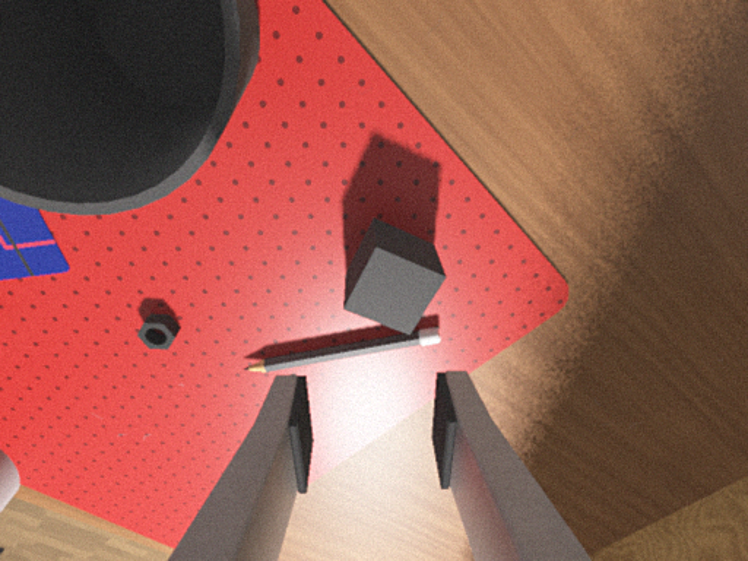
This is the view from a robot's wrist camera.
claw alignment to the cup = 8.6 cm to the left, 7.1 cm up
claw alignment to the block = 0.9 cm to the right, 0.6 cm up
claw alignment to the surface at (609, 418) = 15.0 cm to the right, 11.5 cm down
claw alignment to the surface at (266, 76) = 3.8 cm to the left, 7.6 cm up
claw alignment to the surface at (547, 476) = 12.2 cm to the right, 17.2 cm down
